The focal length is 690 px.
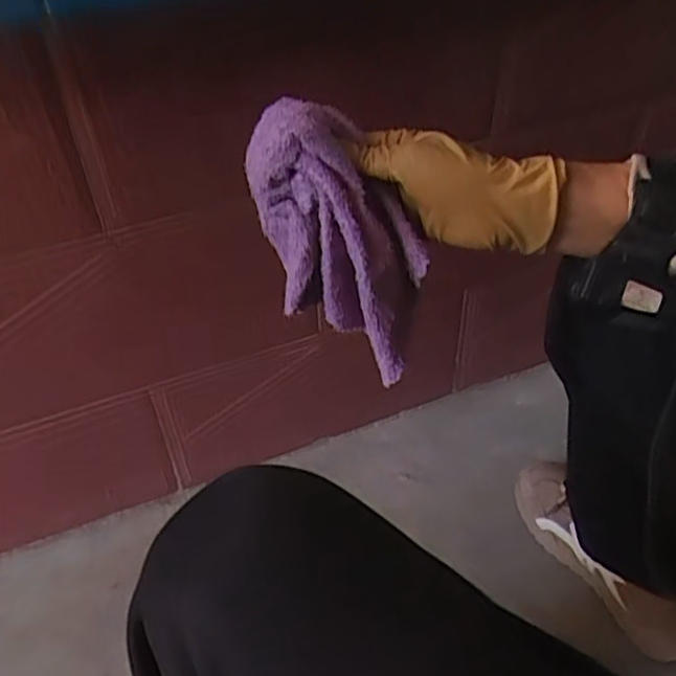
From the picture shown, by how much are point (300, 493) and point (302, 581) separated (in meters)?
0.043

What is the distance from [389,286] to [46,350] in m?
0.408

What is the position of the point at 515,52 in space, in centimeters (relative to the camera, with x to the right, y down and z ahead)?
(16.9, -27.1, 65.3)

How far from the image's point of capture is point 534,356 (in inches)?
40.26

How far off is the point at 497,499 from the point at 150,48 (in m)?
0.645

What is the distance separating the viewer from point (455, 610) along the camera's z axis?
346 mm

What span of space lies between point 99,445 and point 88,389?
7.6 cm

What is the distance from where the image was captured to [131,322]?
2.393ft

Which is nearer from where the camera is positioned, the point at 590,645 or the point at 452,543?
the point at 590,645

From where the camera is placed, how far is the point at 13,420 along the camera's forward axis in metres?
0.730

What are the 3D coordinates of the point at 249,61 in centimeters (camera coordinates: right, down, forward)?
(-6.9, -21.5, 53.3)

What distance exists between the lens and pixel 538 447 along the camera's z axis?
931mm

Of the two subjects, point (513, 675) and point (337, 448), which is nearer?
point (513, 675)

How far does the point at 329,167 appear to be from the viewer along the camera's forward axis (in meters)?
0.424

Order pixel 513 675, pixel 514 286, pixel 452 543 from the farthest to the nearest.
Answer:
pixel 514 286 > pixel 452 543 > pixel 513 675

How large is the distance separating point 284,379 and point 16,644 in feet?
1.338

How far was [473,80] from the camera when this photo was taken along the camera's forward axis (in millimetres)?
798

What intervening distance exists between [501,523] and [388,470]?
6.29 inches

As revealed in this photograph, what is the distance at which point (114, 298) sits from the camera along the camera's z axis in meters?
0.690

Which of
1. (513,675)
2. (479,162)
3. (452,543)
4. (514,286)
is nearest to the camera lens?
(513,675)

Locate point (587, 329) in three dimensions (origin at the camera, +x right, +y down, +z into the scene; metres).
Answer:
(0.169, -0.006, 0.465)

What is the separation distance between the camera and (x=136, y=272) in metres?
0.677

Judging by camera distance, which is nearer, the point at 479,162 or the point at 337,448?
the point at 479,162
